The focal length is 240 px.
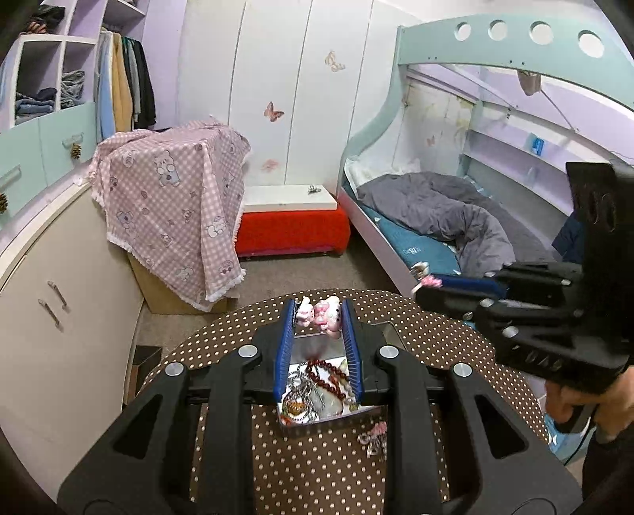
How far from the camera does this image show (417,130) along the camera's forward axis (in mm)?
1604

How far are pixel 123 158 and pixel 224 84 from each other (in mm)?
835

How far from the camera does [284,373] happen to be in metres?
0.077

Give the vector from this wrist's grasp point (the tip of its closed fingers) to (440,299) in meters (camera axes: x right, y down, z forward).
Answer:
(0.076, -0.001, 0.005)

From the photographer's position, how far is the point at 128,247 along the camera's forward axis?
0.774 m

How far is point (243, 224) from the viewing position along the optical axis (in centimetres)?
130.6

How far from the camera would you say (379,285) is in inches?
57.78

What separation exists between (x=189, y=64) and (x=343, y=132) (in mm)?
1101

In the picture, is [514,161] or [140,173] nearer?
[140,173]

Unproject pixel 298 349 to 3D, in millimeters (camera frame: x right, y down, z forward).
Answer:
(-21, 112, 247)

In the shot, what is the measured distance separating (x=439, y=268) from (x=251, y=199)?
3.488 ft

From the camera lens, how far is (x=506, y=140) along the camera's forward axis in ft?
4.351

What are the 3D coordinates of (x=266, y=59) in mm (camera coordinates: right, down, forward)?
(-306, -1092, 1115)

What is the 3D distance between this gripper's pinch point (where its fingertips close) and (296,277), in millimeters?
1329

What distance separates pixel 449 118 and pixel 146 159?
6.718 ft

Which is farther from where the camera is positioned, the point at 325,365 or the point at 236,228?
the point at 236,228

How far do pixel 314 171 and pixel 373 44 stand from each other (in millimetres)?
1003

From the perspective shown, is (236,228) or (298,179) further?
(298,179)

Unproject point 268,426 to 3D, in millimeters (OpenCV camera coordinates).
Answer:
(-52, 192, 203)

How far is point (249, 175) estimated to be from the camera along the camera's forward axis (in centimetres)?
151.3

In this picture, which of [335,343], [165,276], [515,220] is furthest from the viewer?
[515,220]

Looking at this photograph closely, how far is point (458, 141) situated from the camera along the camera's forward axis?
1721 mm

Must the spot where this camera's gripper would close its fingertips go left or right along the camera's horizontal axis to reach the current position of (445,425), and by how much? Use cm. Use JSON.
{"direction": "right", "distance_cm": 3.9}

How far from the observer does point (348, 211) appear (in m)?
1.568

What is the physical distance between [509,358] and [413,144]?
1897 millimetres

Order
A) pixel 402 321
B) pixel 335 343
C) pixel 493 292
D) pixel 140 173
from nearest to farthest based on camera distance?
pixel 493 292 < pixel 335 343 < pixel 402 321 < pixel 140 173

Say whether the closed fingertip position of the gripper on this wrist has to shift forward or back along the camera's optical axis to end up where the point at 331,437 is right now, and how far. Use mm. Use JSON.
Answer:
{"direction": "forward", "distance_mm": 69}
